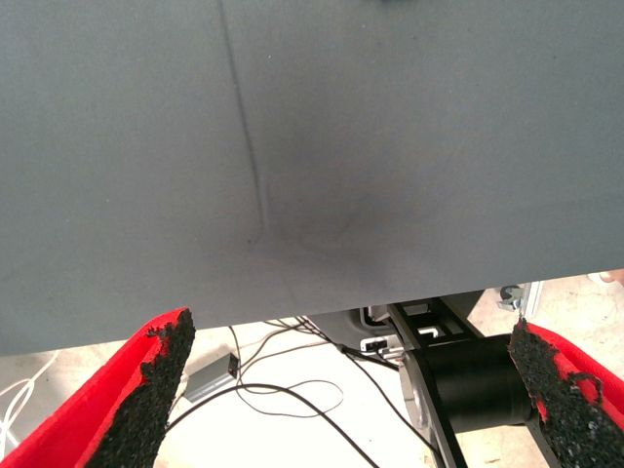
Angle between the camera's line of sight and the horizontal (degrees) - 63°
